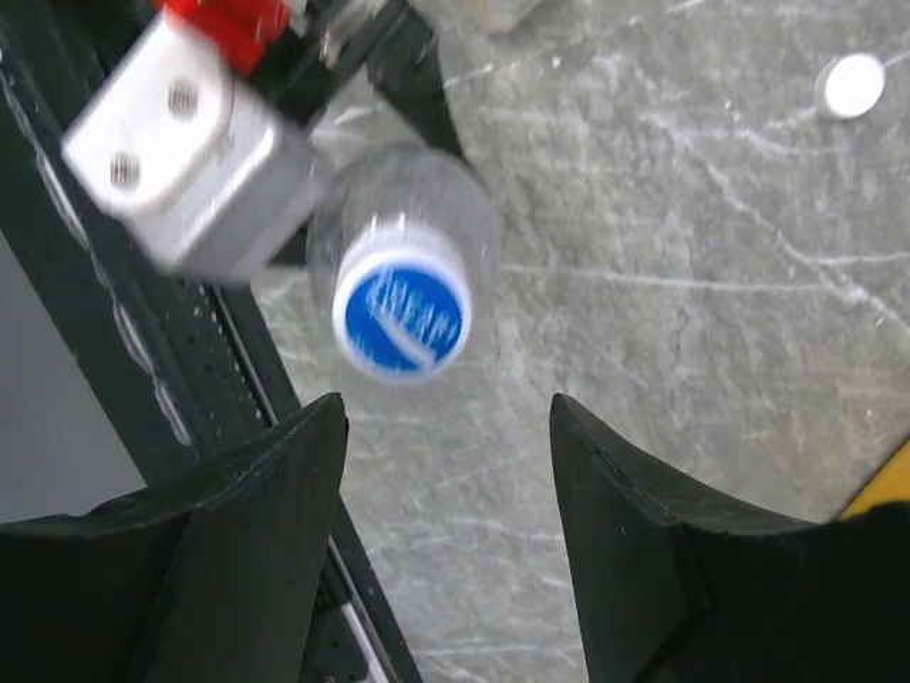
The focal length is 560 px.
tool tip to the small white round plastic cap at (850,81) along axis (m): 0.285
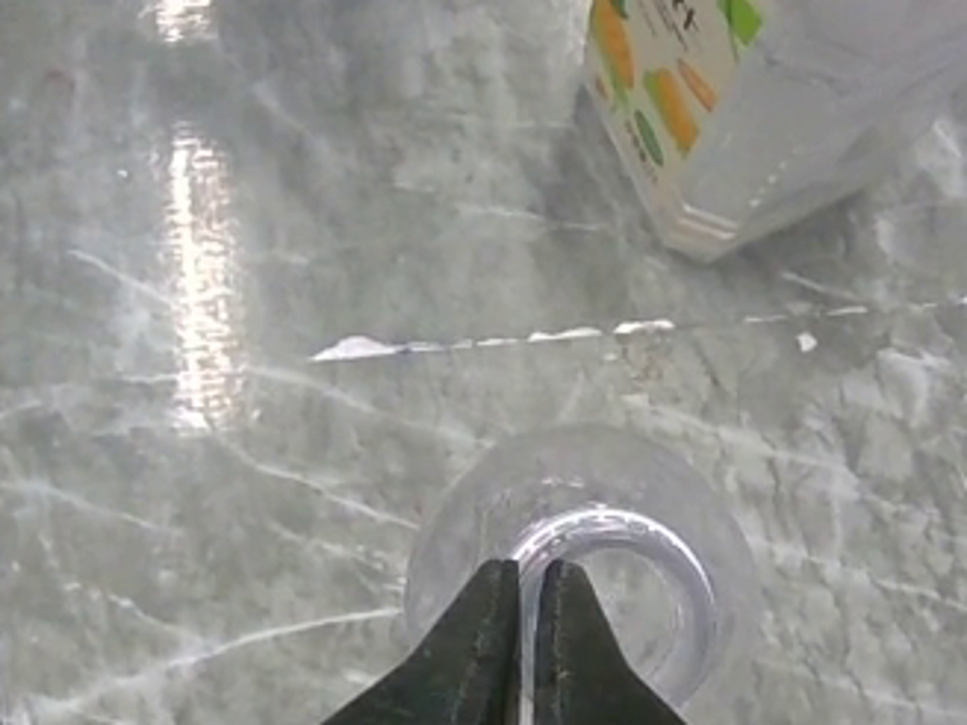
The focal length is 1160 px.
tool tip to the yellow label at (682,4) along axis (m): 0.141
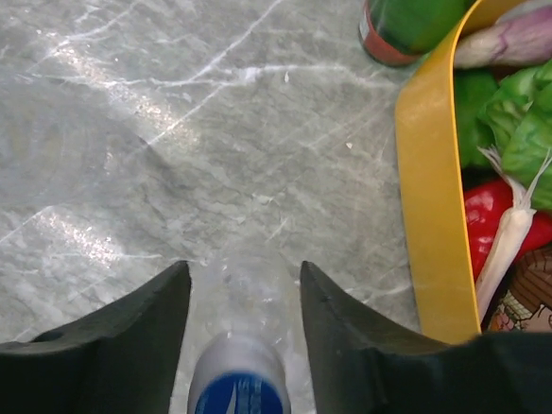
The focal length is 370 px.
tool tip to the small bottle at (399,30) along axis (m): 0.184
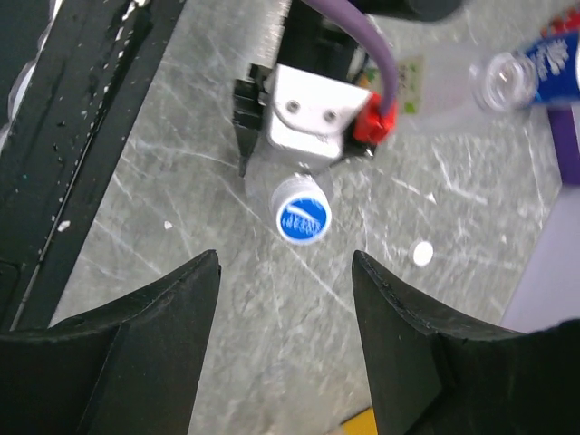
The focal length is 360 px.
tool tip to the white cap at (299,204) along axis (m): 0.038
